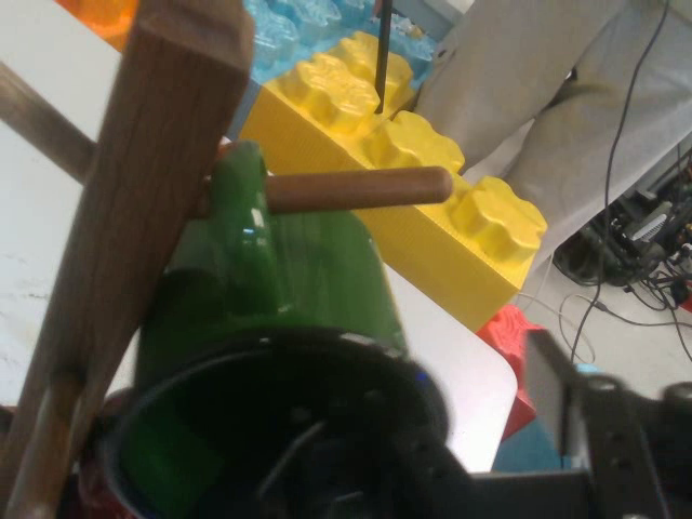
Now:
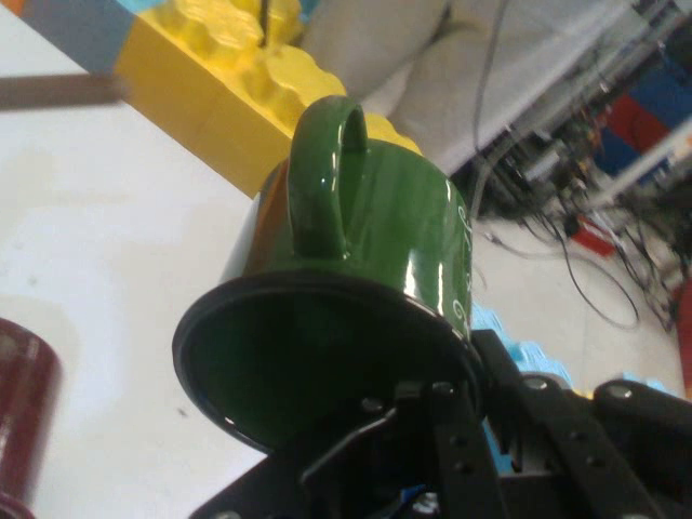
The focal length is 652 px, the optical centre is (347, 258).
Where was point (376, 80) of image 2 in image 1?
[493, 143]
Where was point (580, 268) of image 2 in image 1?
[691, 337]
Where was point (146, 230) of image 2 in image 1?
hidden
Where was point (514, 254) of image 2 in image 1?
[620, 321]
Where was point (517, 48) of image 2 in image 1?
[650, 109]
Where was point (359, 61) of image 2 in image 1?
[476, 125]
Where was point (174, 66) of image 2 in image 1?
[297, 134]
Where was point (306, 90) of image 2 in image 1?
[426, 154]
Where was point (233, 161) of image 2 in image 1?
hidden
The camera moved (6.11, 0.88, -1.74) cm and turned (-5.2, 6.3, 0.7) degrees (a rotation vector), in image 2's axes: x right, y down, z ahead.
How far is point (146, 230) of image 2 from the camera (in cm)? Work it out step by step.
Match in image 1: hidden, so can't triangulate
Depth ≈ 52.5 cm
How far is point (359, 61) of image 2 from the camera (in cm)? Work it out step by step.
Match in image 1: (476, 125)
Lens distortion: small
Corrected for the turn = (476, 125) rotated by (5.2, -6.3, -0.7) degrees = (403, 63)
Disparity in x = 403 - 359 = 44 px
Pixels from centre = 403 - 347 = 56 px
Depth = (focal length × move right - pixels from centre × move ahead) / disparity = (652 × 6.11 - 56 × (-1.74)) / 44 = (3983.72 - (-97.44)) / 44 = 4081.16 / 44 = 92.8 cm
